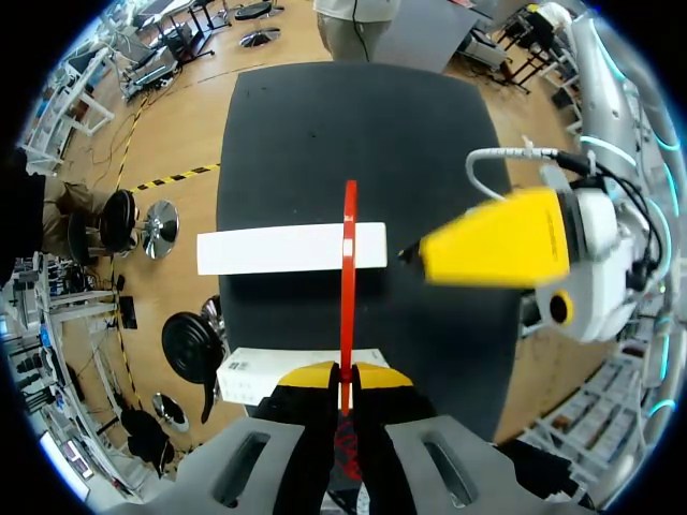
The estimated depth of pixel column 425, row 334 from the camera is 43.0 centimeters.
Measured from the camera, pixel column 493, row 302 sits behind pixel column 248, row 235 by 15.7 centimeters.
From the viewpoint of this photo, pixel column 360, row 133 is 41.6 centimeters away.
From the viewpoint of this photo, pixel column 440, row 384 is 43.6 centimeters away.
Along the camera's viewing axis, pixel column 395, row 226 is 42.3 centimeters out.
Along the camera's viewing axis, pixel column 194, row 325 is 71.7 centimeters out.
The actual distance between pixel column 493, row 302 and pixel column 194, row 325 is close to 98.4 centimeters.
